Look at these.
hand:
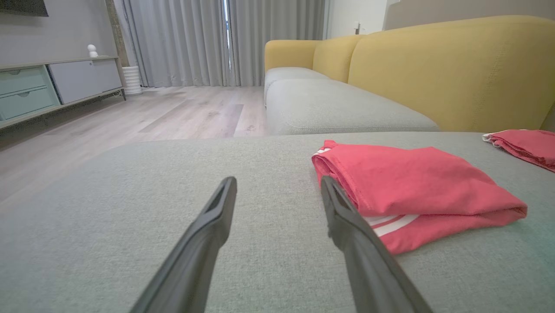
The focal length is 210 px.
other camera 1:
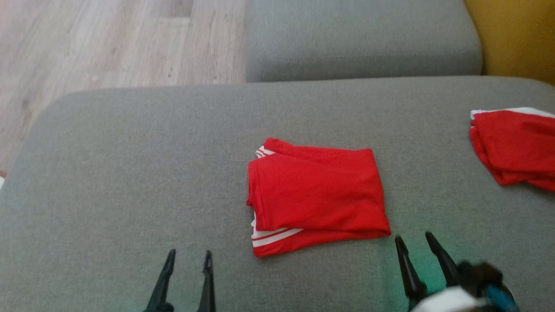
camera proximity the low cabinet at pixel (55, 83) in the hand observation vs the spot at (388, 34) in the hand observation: The spot at (388, 34) in the hand observation
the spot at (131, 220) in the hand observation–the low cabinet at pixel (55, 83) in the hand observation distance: 87.9 in
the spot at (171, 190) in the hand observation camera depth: 10.9 in
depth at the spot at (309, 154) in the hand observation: 14.2 in
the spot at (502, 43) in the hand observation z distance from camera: 22.0 in
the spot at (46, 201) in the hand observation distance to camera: 10.8 in
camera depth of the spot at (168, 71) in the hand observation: 133.8 in
